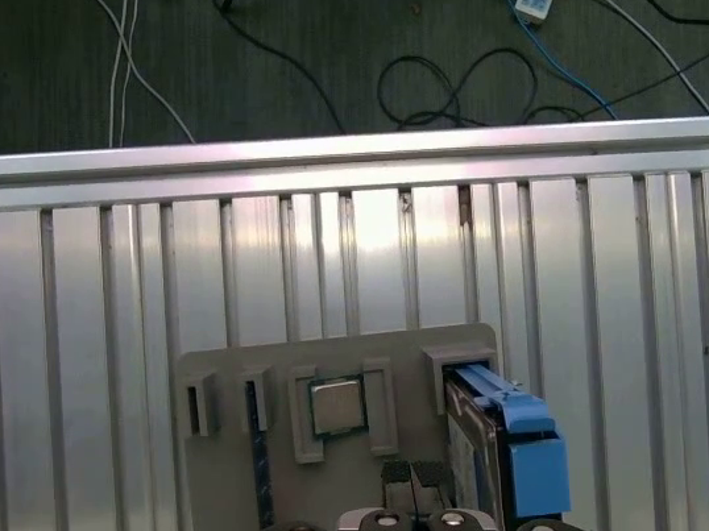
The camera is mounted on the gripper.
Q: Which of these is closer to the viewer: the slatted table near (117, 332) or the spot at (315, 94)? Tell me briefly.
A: The slatted table near (117, 332), I think.
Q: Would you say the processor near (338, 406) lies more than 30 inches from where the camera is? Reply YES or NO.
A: NO.
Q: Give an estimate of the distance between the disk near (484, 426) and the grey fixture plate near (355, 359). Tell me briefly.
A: ~5.6 inches
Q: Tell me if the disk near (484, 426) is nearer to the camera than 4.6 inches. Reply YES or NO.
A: NO.
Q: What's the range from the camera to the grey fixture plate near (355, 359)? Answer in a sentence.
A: That's 13.3 inches.
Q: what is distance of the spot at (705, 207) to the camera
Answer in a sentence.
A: It's roughly 13.6 inches from the lens.
